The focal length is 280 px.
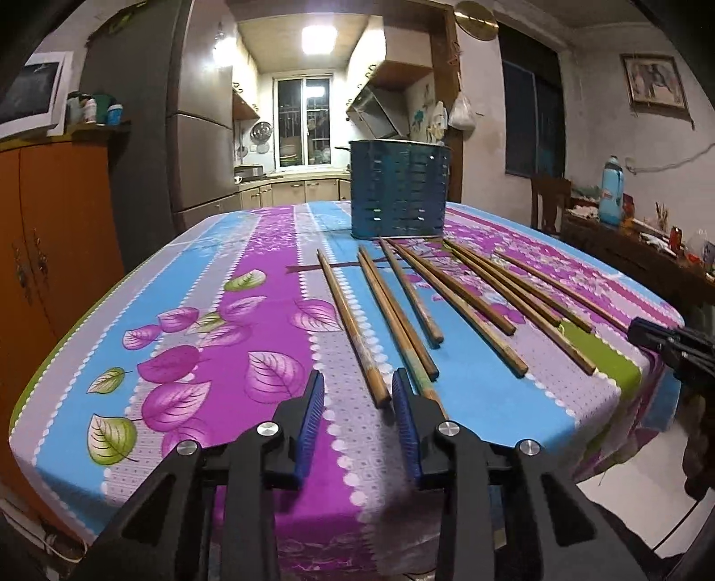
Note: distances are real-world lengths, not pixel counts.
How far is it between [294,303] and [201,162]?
0.967m

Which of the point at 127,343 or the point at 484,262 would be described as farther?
the point at 484,262

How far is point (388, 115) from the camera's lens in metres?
1.990

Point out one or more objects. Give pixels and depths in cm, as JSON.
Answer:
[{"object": "striped floral tablecloth", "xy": [233, 277], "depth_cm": 26.8}, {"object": "blue slotted utensil holder", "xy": [398, 192], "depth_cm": 35.1}]

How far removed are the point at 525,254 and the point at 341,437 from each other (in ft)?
1.204

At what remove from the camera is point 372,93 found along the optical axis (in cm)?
188.6

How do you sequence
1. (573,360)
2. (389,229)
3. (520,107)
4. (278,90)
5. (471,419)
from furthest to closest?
1. (278,90)
2. (520,107)
3. (389,229)
4. (573,360)
5. (471,419)

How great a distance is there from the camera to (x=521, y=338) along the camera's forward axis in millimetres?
169

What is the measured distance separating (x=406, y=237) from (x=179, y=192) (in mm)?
783

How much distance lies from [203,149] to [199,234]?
0.634m

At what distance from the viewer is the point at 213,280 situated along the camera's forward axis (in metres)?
0.263

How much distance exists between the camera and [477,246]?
363mm

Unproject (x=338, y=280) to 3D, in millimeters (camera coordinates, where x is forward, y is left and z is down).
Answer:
(255, 16, -22)

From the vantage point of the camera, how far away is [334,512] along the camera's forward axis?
78 millimetres

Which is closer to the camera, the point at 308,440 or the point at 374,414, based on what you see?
the point at 308,440

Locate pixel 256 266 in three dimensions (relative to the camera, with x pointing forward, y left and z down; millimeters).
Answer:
(296, 113, -43)

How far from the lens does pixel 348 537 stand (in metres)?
0.071

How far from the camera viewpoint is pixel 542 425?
4.06 inches
